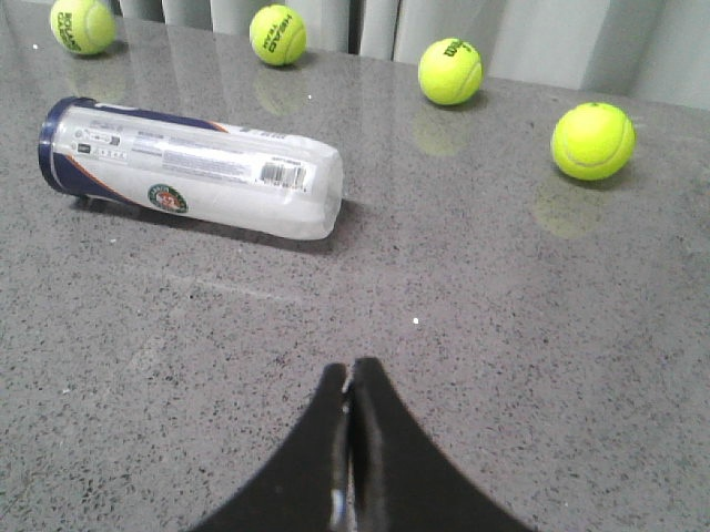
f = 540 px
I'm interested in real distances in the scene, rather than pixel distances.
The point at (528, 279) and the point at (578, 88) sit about 37.3 centimetres from each other.
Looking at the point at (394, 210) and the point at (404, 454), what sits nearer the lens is the point at (404, 454).
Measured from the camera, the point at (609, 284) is 39.7 centimetres away.
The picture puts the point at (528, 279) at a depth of 39.8 centimetres.
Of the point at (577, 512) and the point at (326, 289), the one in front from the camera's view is the point at (577, 512).
